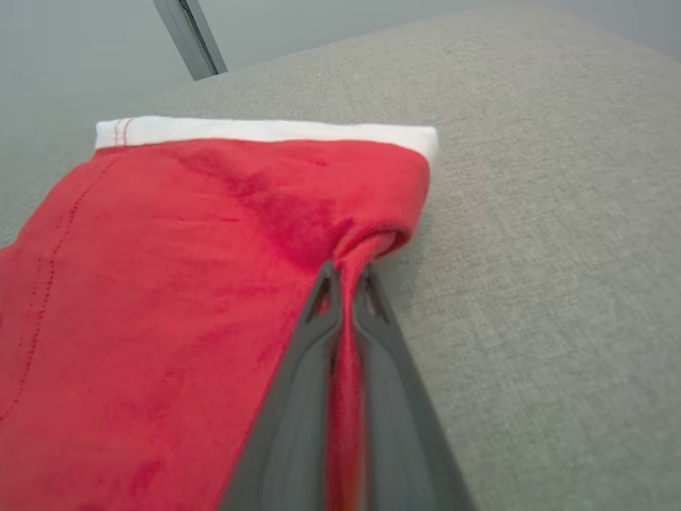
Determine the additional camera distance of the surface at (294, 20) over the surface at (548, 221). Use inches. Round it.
~17 inches

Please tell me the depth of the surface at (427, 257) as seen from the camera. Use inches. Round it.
~5 inches

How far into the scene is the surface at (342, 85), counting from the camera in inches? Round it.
~9 inches

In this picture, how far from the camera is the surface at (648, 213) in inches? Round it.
~5 inches

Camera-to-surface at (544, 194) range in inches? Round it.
~6 inches

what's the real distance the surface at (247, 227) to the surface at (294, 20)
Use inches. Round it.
~23 inches

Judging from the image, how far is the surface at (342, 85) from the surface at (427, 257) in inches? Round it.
~6 inches

